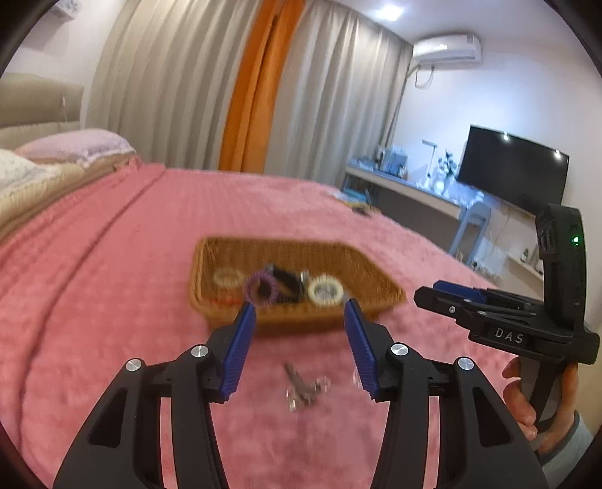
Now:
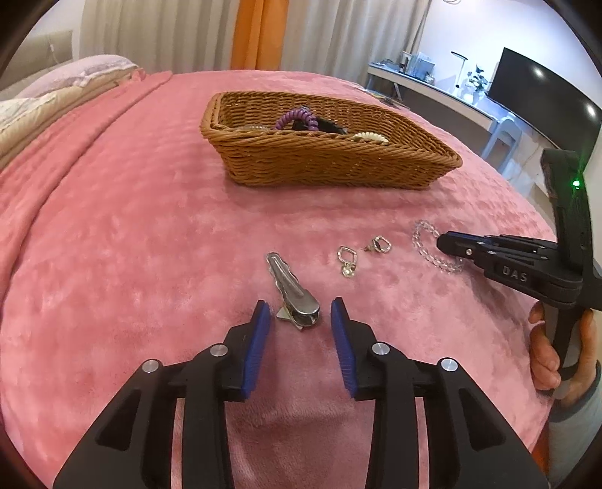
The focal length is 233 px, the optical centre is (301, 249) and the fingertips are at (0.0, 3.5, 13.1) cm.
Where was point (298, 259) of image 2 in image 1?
[258, 399]
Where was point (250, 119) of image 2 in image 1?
[229, 262]
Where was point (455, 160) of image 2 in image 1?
[397, 301]
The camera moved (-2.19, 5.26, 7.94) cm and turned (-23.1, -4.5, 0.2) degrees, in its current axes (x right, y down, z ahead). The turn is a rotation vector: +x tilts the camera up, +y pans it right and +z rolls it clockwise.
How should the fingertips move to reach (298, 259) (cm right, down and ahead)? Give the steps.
In image 1: (258, 399)
Lens distortion: too large to triangulate
Depth by eye ~ 15.6 cm
Right of the camera = (x - centre x) * depth / focal length = (298 - 301) * 15.6 / 233 = -0.2 cm
Down from the camera = (y - centre y) * depth / focal length = (259 - 249) * 15.6 / 233 = 0.7 cm
From the fingertips = (right, down, depth) - fingertips = (-0.2, 0.7, 15.6) - (0.0, 3.5, 13.1) = (-0.2, -2.8, 2.5) cm
Would closing now pinch that exact spot? no
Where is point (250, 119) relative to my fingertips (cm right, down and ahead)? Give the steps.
In image 1: (229, 262)
Lens distortion: too large to triangulate
Depth by eye ~ 27.9 cm
Right of the camera ~ -6.9 cm
Down from the camera ~ -17.9 cm
From the fingertips = (right, down, depth) - fingertips = (-6.9, -17.9, 27.9) - (0.0, 3.5, 13.1) = (-6.9, -21.4, 14.8) cm
Would closing now pinch that exact spot? no
